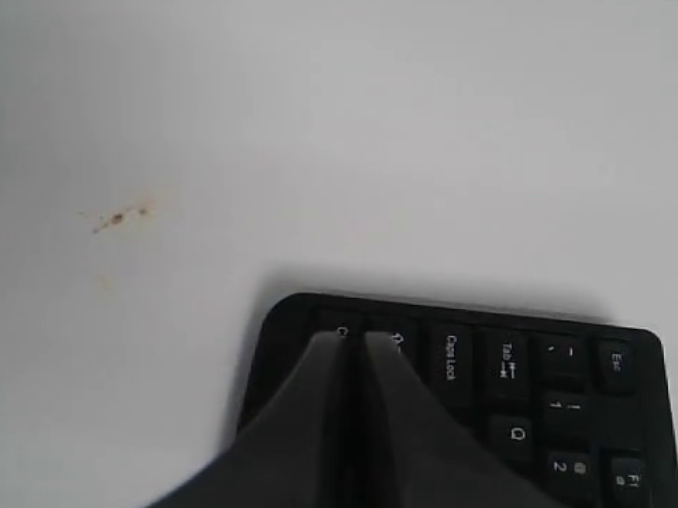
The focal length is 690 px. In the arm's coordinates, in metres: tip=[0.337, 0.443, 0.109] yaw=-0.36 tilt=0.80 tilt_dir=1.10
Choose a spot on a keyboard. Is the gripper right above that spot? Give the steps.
Keyboard: pixel (564, 398)
Spot straight below the gripper: (296, 484)
Error right in the picture ≈ 0.085 m
Error up in the picture ≈ 0.027 m
Picture right, in the arm's axes = (cos(yaw), sin(yaw)) = (cos(-0.36), sin(-0.36)) = (0.936, -0.352)
Picture up, in the arm's axes = (-sin(yaw), cos(yaw)) = (0.352, 0.936)
Move = error right · picture right + error up · picture up = 0.085 · (0.936, -0.352) + 0.027 · (0.352, 0.936) = (0.089, -0.005) m
Target = tip + move = (0.337, 0.443) + (0.089, -0.005) = (0.426, 0.438) m
Length of the move = √(0.089² + (-0.005)²) = 0.089 m
Lined up (within 0.02 m)? 0.089 ≥ 0.02, so no
